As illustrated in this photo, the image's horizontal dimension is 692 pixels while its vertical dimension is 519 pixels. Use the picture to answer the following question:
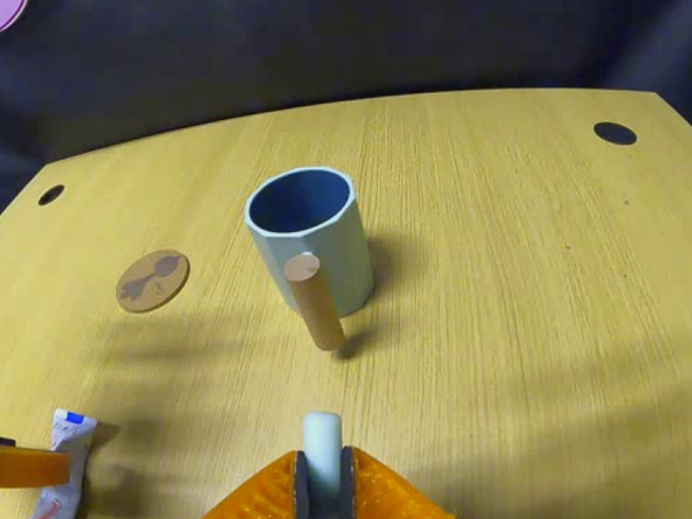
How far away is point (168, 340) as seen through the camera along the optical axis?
347 millimetres

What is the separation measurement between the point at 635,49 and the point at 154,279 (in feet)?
2.467

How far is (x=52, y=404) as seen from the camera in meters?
0.311

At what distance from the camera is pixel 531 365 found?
0.270 metres

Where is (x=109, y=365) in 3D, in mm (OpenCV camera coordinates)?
(-207, 104, 338)

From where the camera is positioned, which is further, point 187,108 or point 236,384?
point 187,108

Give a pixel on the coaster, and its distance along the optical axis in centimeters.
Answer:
[153, 280], 40.7 centimeters

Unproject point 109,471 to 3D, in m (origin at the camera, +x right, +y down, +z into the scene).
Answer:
(-0.174, 0.178, 0.257)

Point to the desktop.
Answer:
[609, 344]

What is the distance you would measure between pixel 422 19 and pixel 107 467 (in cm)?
66.7

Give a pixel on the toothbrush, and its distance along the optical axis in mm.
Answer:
(321, 448), 131 mm

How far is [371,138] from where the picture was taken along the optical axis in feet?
1.724

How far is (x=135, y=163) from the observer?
62.4 centimetres

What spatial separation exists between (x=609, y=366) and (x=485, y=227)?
0.175 metres

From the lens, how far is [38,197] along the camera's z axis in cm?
63.0

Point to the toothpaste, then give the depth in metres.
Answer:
(64, 497), 0.225 metres

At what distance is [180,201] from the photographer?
19.98 inches

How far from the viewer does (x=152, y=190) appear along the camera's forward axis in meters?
0.543

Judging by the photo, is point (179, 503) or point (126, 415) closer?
point (179, 503)

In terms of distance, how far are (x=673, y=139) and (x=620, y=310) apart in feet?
1.081

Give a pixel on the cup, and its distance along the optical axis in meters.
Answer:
(309, 236), 0.267 meters

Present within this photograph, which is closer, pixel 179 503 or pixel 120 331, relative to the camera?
pixel 179 503
